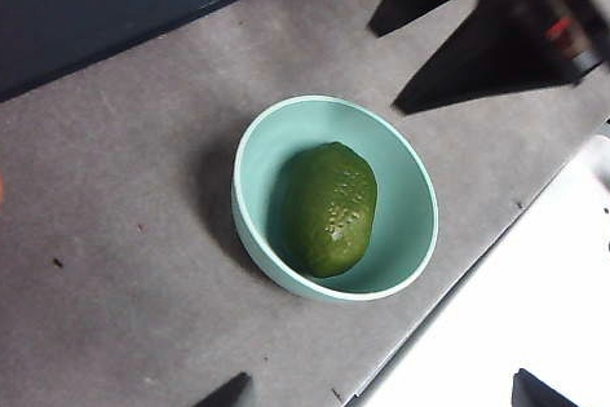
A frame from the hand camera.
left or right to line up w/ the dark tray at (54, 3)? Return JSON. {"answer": "left"}
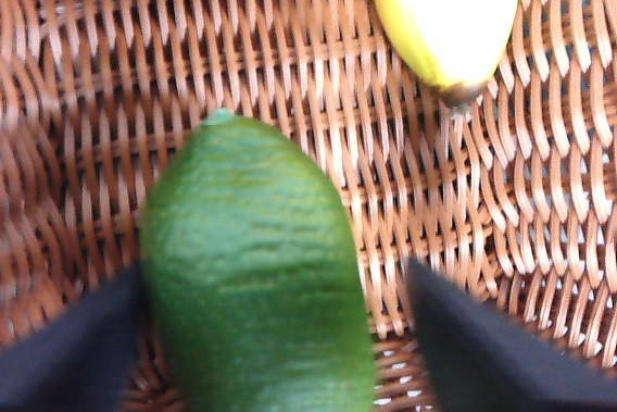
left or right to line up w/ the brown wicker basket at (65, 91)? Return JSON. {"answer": "left"}
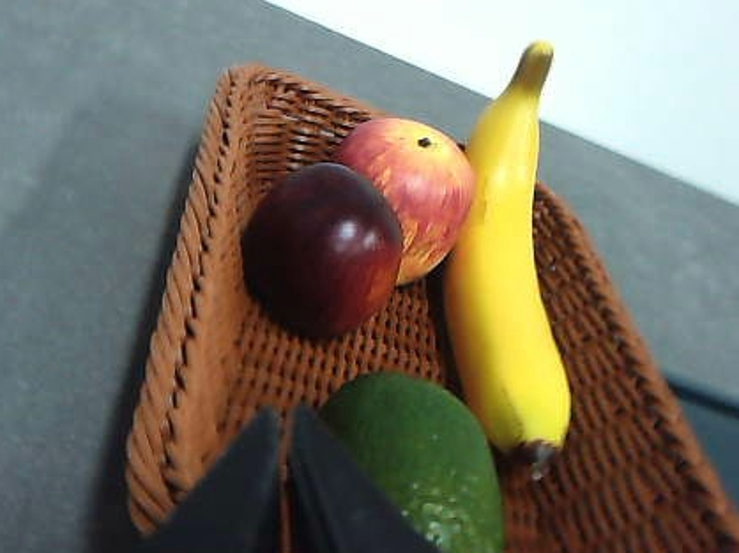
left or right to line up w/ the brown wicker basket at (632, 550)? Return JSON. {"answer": "right"}
